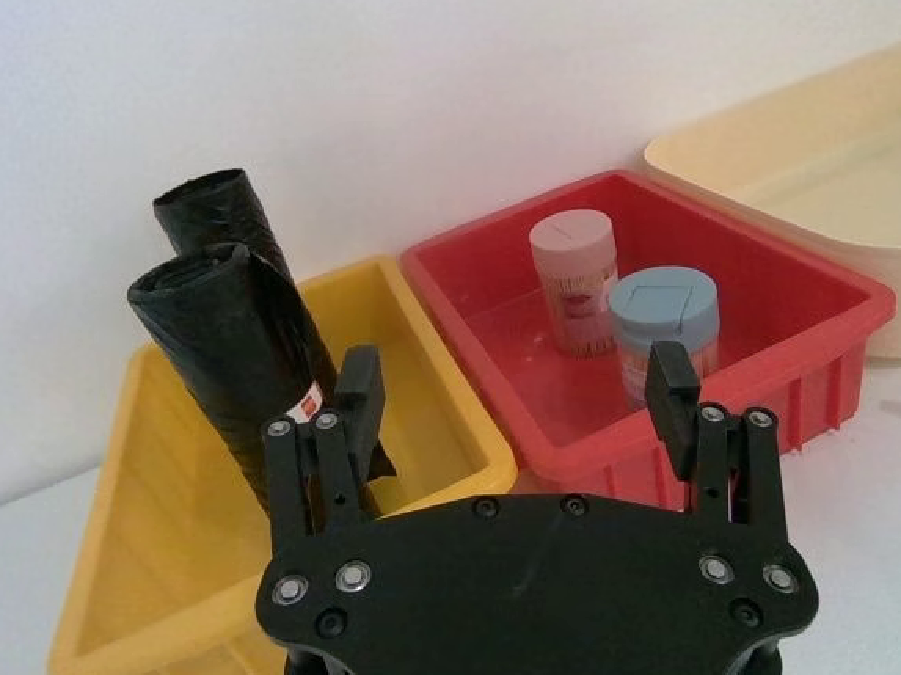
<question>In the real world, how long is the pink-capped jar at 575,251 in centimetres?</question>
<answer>I'd say 9.3 cm.</answer>
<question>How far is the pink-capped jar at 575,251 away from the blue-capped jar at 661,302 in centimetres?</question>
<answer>My estimate is 8.2 cm.</answer>
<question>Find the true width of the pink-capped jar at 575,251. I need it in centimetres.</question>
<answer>Around 4.6 cm across.</answer>
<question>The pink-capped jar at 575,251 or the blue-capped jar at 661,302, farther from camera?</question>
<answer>I think the pink-capped jar.</answer>
